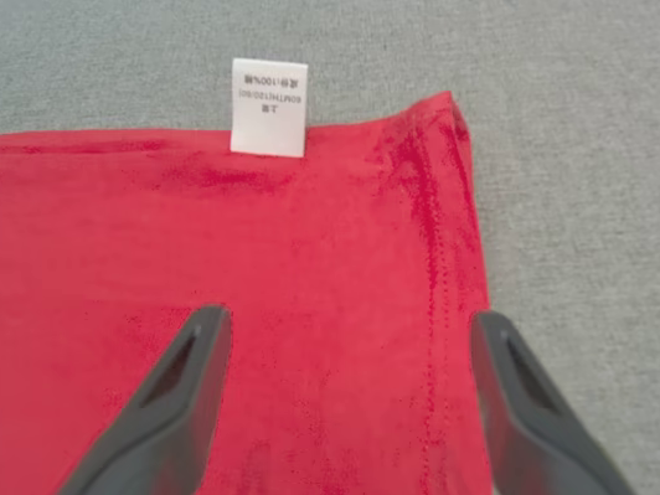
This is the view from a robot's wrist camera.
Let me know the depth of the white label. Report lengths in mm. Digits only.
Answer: 199
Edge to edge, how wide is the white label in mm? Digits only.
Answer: 25
